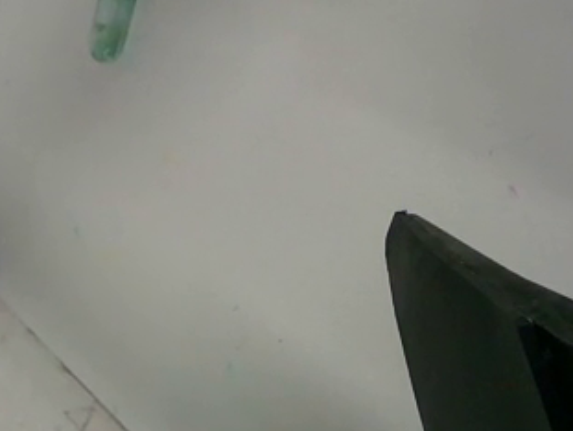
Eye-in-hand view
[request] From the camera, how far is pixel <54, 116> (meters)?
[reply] I'd say 0.447 m.
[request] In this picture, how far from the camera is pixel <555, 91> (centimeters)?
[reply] 26.2 cm.
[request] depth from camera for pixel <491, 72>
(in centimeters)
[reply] Around 27.6 cm.
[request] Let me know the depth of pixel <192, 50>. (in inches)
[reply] The depth is 14.7 in.
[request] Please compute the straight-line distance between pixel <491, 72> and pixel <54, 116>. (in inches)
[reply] Close to 11.1 in.
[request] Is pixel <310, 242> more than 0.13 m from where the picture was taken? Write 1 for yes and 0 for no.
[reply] 1
